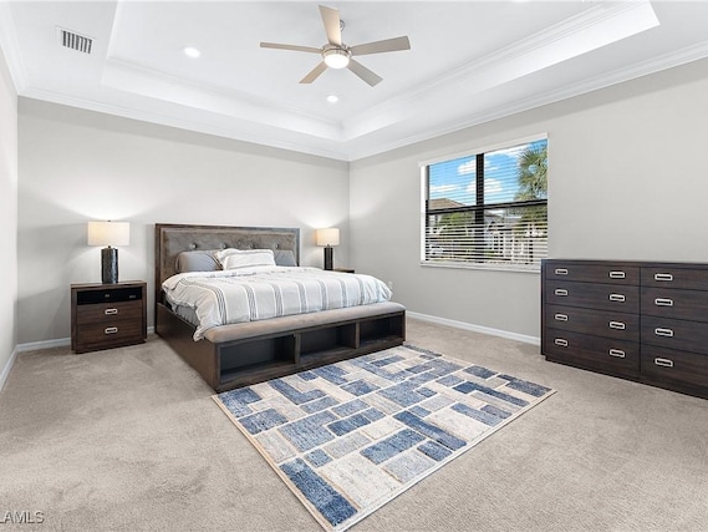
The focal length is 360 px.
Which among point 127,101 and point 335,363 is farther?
point 127,101

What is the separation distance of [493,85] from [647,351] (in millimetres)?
2687

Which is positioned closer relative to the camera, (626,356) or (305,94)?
(626,356)

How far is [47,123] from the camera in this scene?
3.73 meters

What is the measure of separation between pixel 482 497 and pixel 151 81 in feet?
15.0

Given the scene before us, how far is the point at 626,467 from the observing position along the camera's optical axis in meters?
1.74

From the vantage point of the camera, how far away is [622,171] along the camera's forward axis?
3235mm

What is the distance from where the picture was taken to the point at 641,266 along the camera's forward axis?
2.75 metres

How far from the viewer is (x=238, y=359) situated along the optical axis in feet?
9.50

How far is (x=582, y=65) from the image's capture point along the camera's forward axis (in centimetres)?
310

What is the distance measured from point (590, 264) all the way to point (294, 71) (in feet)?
11.1

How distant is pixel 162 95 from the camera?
3.89m

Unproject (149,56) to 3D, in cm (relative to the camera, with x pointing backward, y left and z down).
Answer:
(-346, 196, -200)

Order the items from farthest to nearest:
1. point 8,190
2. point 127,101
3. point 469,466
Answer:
point 127,101 → point 8,190 → point 469,466

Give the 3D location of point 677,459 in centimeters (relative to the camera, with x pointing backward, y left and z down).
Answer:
(-181, -163, 97)

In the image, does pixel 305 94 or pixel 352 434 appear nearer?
pixel 352 434

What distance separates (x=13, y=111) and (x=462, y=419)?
461 cm

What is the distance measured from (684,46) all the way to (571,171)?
1170mm

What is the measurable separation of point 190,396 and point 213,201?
299 cm

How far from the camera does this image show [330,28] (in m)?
2.56

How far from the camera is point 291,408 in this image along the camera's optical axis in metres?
2.36

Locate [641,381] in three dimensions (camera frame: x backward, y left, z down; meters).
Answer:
(-2.76, -2.21, 0.89)

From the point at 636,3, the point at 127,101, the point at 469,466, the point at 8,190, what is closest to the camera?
the point at 469,466
